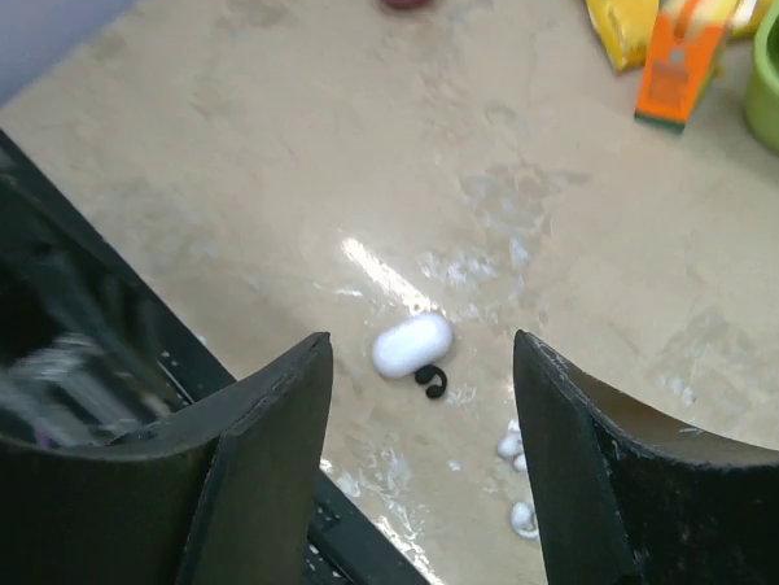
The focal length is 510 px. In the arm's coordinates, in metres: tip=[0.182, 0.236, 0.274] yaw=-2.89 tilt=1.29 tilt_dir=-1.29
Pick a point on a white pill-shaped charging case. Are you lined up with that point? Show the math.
White pill-shaped charging case: pixel (419, 341)
Going straight down, the gripper lands at: (465, 443)
Gap right in the image ~ -0.032 m
Gap up in the image ~ 0.073 m
Image right, in the arm's axes = (cos(yaw), sin(yaw)) = (cos(-2.89), sin(-2.89)) = (-0.969, -0.249)
Image up, in the arm's axes = (-sin(yaw), cos(yaw)) = (0.249, -0.969)
Move = gap right * image right + gap up * image up = -0.032 * (-0.969, -0.249) + 0.073 * (0.249, -0.969) = (0.049, -0.063) m
Target = tip + move = (0.182, 0.236) + (0.049, -0.063) = (0.231, 0.173) m
Distance to move = sqrt(0.049**2 + (-0.063)**2) = 0.080 m
Lined up (within 0.02 m)? 0.080 >= 0.02, so no
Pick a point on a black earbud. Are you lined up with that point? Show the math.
Black earbud: pixel (424, 374)
Going straight down, the gripper lands at: (465, 443)
Gap right in the image ~ -0.029 m
Gap up in the image ~ 0.051 m
Image right, in the arm's axes = (cos(yaw), sin(yaw)) = (cos(-2.89), sin(-2.89)) = (-0.969, -0.249)
Image up, in the arm's axes = (-sin(yaw), cos(yaw)) = (0.249, -0.969)
Move = gap right * image right + gap up * image up = -0.029 * (-0.969, -0.249) + 0.051 * (0.249, -0.969) = (0.041, -0.042) m
Target = tip + move = (0.182, 0.236) + (0.041, -0.042) = (0.223, 0.194) m
Distance to move = sqrt(0.041**2 + (-0.042)**2) = 0.059 m
Lined up (within 0.02 m)? 0.059 >= 0.02, so no
